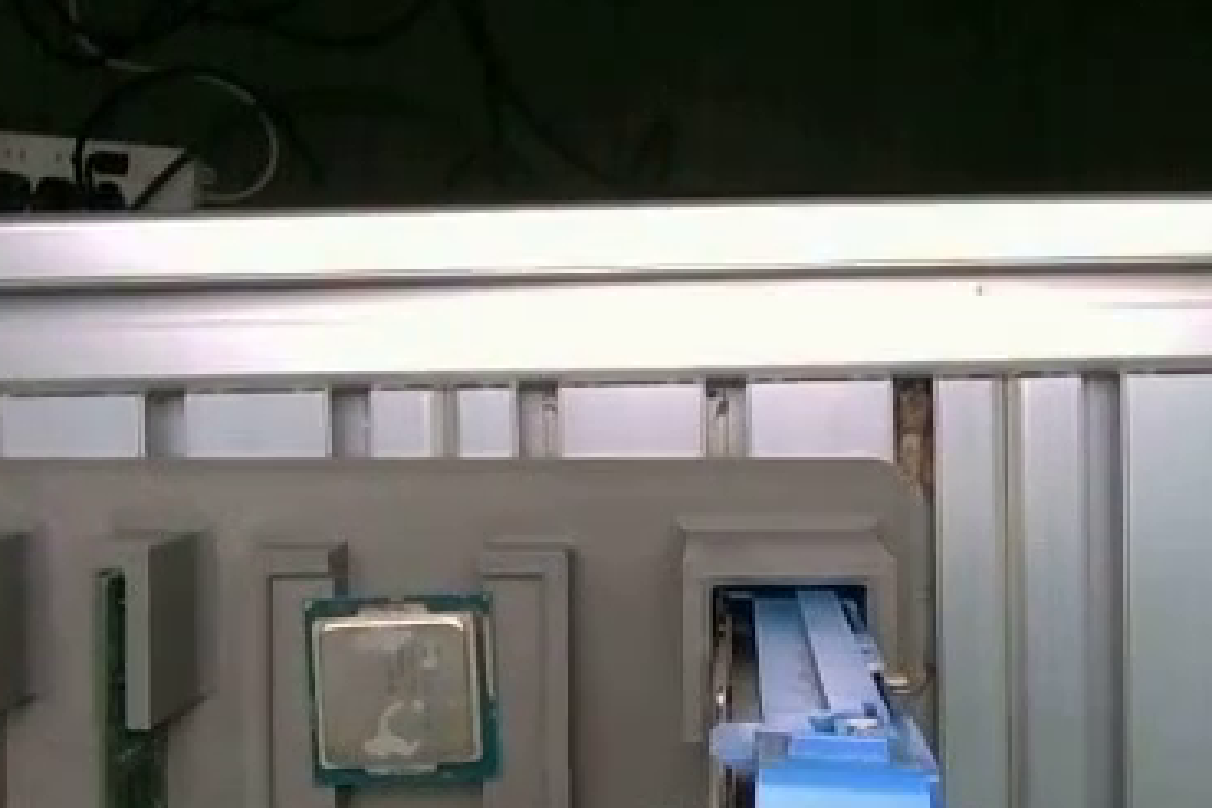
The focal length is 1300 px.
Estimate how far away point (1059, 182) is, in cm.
110.7
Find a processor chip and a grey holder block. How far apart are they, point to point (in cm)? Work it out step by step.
Processor chip: at (399, 668), depth ≈ 25.6 cm
Grey holder block: at (523, 576), depth ≈ 26.0 cm
Difference across the image ≈ 3.0 cm
Depth difference = 26.0 − 25.6 = 0.4 cm
Straight-line distance = √(difference across the image² + depth difference²) = √(3.0² + 0.4²) = 3.0 cm
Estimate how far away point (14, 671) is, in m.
0.261
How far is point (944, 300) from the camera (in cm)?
27.9
